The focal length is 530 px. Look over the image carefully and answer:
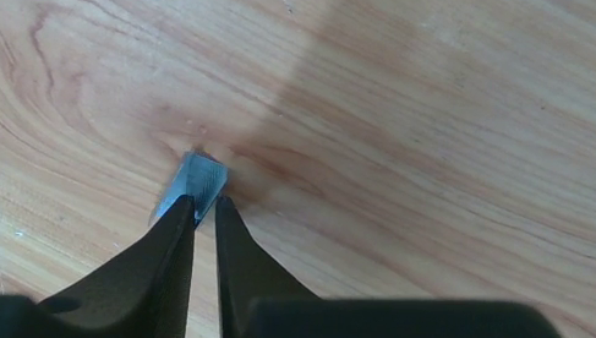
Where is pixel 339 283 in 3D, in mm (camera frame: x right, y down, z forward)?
(11, 33, 160)

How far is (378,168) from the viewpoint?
5.45 inches

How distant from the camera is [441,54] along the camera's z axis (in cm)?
12.2

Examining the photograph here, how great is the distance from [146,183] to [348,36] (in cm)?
7.1

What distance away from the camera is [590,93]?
12.3 cm

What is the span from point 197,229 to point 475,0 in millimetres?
95

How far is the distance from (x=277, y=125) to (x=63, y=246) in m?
0.09

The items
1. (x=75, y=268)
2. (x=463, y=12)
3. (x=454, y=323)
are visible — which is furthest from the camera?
(x=75, y=268)

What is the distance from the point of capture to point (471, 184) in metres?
0.14

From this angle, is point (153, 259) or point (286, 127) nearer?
point (153, 259)

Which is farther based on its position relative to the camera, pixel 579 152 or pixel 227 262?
pixel 579 152

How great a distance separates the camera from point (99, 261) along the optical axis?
168mm

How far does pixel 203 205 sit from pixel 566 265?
96 mm

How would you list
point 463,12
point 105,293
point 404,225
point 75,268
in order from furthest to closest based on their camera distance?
point 75,268 > point 404,225 > point 463,12 > point 105,293

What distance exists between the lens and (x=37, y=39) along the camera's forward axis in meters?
0.13

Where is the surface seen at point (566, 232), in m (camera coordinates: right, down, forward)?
(0.065, 0.015, 0.141)

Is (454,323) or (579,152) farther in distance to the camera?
(579,152)

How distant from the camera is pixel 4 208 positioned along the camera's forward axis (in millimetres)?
163

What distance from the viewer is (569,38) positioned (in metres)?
0.12

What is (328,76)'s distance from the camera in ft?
0.42

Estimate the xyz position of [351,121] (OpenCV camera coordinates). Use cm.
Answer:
(1.3, -1.2, 13.3)

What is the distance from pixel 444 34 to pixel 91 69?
3.47 inches

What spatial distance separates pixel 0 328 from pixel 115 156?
0.12m
